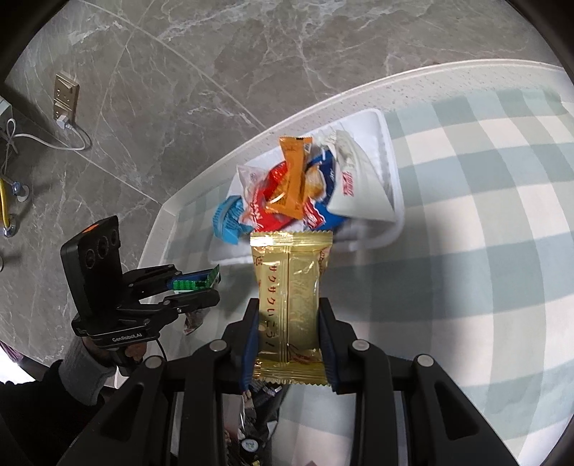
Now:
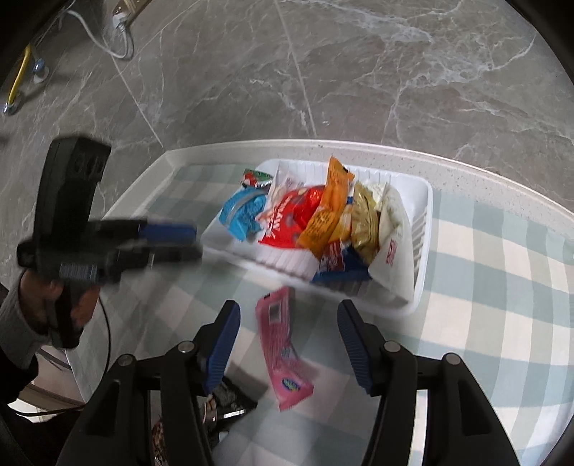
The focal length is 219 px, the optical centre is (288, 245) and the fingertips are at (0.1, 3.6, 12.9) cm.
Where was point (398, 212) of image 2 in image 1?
[346, 146]
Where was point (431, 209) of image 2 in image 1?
[386, 130]
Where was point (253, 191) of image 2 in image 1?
[232, 199]
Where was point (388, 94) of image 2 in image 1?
[293, 57]
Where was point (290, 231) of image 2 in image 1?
[270, 213]
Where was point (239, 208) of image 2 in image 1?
[224, 218]
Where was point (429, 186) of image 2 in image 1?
[378, 111]
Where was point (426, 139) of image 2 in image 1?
[351, 73]
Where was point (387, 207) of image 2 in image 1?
[337, 148]
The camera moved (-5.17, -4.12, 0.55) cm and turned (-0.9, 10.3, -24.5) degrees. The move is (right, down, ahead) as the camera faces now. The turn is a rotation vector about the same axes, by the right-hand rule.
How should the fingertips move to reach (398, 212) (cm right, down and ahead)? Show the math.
Same point in image 1: (346, 146)
Lens distortion: significant, but it mostly cancels in the depth
Without the rotation = (346, 146) rotated by (0.9, -10.3, 24.5) degrees = (341, 170)
Parallax in x = 341 - 398 = -57 px
Pixels from centre = 341 - 288 = 53 px
Depth = (focal length * move right - pixels from centre * move ahead) / parallax = (219 * (-5.17) - 53 * 0.55) / (-57) = (-1132.23 - 29.15) / (-57) = -1161.38 / (-57) = 20.4 cm
Right of the camera: about 11.4 cm
Down from the camera: about -3.5 cm
Offset = (right, down, depth) - fingertips = (11.4, -3.5, 20.4) - (0.1, 3.6, 12.9) = (11.3, -7.1, 7.5) cm
Would closing now pinch that exact spot? no
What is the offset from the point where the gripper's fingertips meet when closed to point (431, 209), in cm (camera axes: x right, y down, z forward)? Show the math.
Same point in image 1: (386, 130)
Lens distortion: significant, but it mostly cancels in the depth
Without the rotation = (386, 130) rotated by (0.9, -10.3, 24.5) degrees = (379, 174)
Parallax in x = 379 - 431 = -52 px
Pixels from centre = 379 - 288 = 91 px
Depth = (focal length * move right - pixels from centre * move ahead) / parallax = (219 * (-5.17) - 91 * 0.55) / (-52) = (-1132.23 - 50.05) / (-52) = -1182.28 / (-52) = 22.7 cm
Right of the camera: about 17.7 cm
Down from the camera: about -4.5 cm
Offset = (right, down, depth) - fingertips = (17.7, -4.5, 22.7) - (0.1, 3.6, 12.9) = (17.6, -8.1, 9.8) cm
Would closing now pinch that exact spot? no
